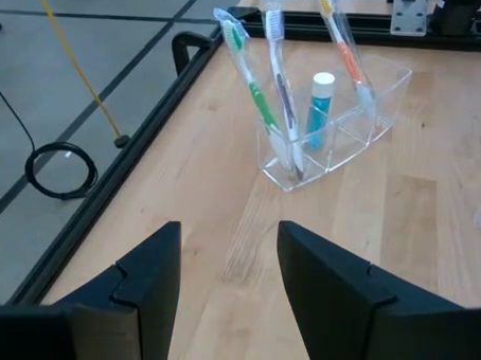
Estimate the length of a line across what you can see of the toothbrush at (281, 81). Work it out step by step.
Real size ≈ 17.1 cm
Edges: (271, 9), (295, 171)
Size in pixels = √((295 − 271)² + (171 − 9)²) = 164 px
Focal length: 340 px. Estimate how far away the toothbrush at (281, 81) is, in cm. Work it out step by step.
Depth = focal length × real size ÷ size in pixels = 340 × 17.1 ÷ 164 = 35.5 cm
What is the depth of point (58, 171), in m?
1.72
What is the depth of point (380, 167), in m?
0.40
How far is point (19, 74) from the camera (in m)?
2.49
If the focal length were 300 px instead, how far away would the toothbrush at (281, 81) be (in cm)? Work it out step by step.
Depth = focal length × real size ÷ size in pixels = 300 × 17.1 ÷ 164 = 31.3 cm
